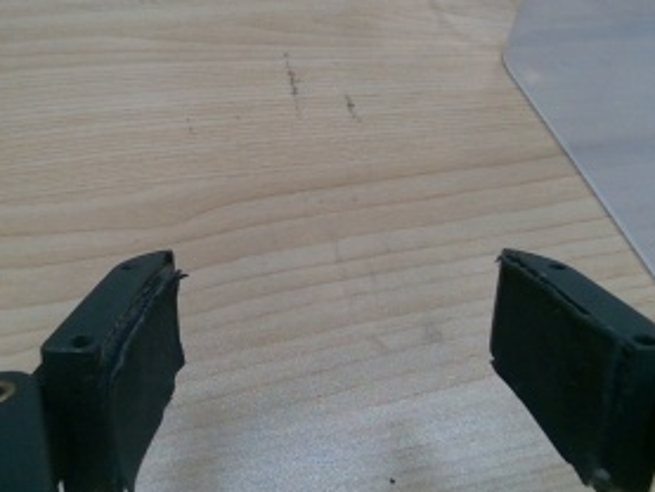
Prompt: What's the depth to point [651, 140]?
1. 12 inches 2. 19 inches 3. 8 inches
Response: 3

Prompt: What's the range from the camera to point [511, 415]?
1. 6 inches 2. 3 inches 3. 12 inches 4. 1 inch
Response: 1

Prompt: Is point [639, 270] nearer to the camera than point [332, 57], or the other way round?
1. point [332, 57] 2. point [639, 270]
Response: 2

Prompt: Farther one, point [441, 325] or point [15, 86]?
1. point [15, 86] 2. point [441, 325]
Response: 1

Prompt: Please tell me the depth of point [209, 315] as seen from the camera.
1. 6 inches 2. 10 inches
Response: 1

